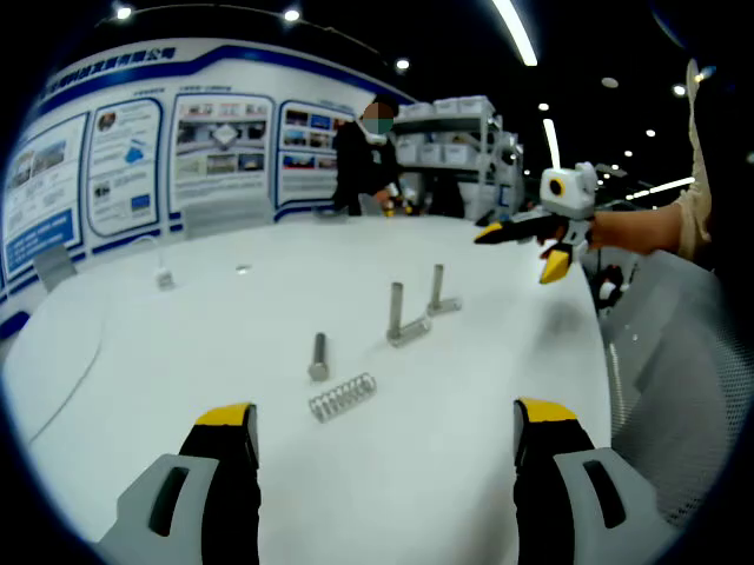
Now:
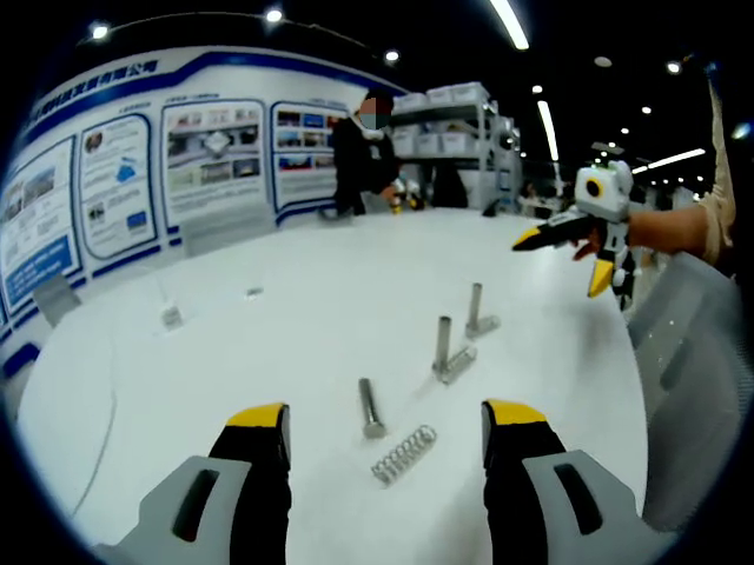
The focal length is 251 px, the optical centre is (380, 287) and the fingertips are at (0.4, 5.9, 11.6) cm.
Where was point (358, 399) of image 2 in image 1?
[312, 350]
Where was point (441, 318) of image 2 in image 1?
[393, 284]
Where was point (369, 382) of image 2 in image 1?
[324, 337]
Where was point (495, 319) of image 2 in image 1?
[458, 302]
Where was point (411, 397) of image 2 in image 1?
[361, 353]
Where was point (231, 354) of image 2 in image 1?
[213, 312]
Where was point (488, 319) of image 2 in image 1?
[450, 301]
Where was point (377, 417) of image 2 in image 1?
[324, 361]
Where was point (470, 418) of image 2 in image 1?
[414, 378]
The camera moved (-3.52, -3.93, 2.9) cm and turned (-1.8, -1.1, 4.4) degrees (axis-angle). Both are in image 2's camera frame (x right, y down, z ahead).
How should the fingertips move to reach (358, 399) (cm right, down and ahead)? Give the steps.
In image 1: (312, 350)
Lens distortion: too large to triangulate
Estimated depth ≈ 20.0 cm
Right of the camera ≈ -1.9 cm
Down from the camera ≈ 9.6 cm
From the fingertips = (right, down, depth) − fingertips = (-1.9, 9.6, 20.0) − (0.4, 5.9, 11.6) = (-2.3, 3.7, 8.4) cm
Would closing now pinch that exact spot? no
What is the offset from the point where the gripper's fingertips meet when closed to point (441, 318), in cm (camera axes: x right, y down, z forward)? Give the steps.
In image 1: (393, 284)
Lens distortion: small
With the camera's turn undone = (393, 284) rotated by (1.8, 1.1, -4.4) degrees = (397, 275)
Parallax in x = 397 − 441 = -44 px
Pixels from centre = 397 − 380 = 17 px
Depth = (focal length × move right − pixels from centre × move ahead) / parallax = (251 × (-3.52) − 17 × 2.9) / (-44) = (-883.52 − 49.3) / (-44) = -932.82 / (-44) = 21.2 cm
Right of the camera = (x − centre x) × depth / focal length = (441 − 380) × 21.2 / 251 = 5.2 cm
Down from the camera = (y − centre y) × depth / focal length = (318 − 287) × 21.2 / 251 = 2.6 cm
From the fingertips = (right, down, depth) − fingertips = (5.2, 2.6, 21.2) − (0.4, 5.9, 11.6) = (4.8, -3.3, 9.6) cm
Would closing now pinch that exact spot? no
